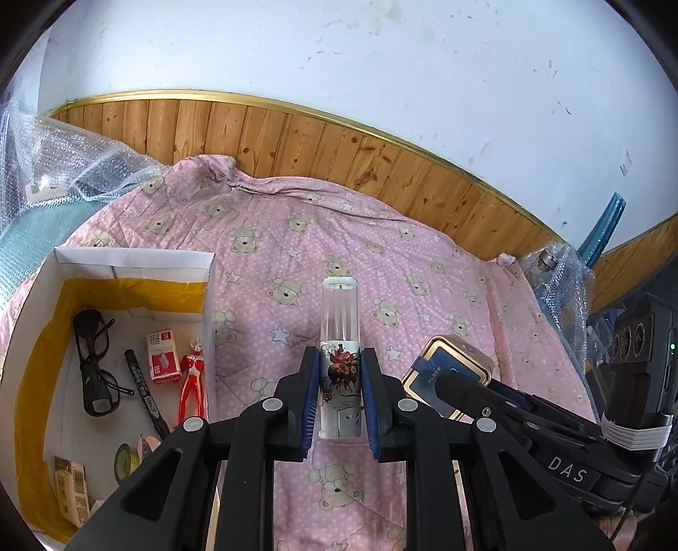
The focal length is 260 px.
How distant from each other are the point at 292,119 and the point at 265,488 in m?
0.612

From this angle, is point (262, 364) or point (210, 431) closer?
point (210, 431)

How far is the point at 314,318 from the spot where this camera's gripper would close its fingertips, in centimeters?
26.2

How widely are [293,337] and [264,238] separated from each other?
0.208 m

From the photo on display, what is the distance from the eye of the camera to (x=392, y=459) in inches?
2.62

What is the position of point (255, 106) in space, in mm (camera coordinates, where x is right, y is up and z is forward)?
(-183, 399, 452)

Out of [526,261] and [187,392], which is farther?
[526,261]

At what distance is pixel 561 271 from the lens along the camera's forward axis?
726 millimetres

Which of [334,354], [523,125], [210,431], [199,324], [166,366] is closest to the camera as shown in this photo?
[210,431]

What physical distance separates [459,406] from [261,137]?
24.12 inches

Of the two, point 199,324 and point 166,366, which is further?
point 199,324

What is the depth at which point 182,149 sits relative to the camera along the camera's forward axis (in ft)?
1.629

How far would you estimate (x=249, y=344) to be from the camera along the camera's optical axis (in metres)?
0.322

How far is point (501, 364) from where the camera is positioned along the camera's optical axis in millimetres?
449

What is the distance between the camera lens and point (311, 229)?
531mm

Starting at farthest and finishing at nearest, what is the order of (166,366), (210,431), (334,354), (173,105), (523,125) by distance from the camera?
(523,125) → (173,105) → (166,366) → (334,354) → (210,431)

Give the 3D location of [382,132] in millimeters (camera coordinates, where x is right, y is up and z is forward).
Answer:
(99, 357, 520)

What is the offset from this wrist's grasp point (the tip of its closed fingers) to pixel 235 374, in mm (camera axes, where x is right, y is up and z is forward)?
(-125, -70, 156)

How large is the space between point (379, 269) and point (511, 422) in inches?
17.81

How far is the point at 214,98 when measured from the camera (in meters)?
0.422

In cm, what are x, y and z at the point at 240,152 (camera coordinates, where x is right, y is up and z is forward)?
(-23.2, 31.9, 52.7)

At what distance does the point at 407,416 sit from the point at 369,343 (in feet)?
1.066

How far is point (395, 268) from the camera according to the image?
1.818ft

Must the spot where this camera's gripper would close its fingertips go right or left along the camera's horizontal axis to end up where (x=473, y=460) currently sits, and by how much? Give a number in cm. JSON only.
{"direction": "right", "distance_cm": 4.1}

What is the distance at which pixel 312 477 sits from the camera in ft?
0.750

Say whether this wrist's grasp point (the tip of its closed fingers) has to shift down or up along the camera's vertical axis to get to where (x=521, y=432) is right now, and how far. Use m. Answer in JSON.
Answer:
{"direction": "down", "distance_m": 0.027}

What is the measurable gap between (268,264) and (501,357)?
502mm
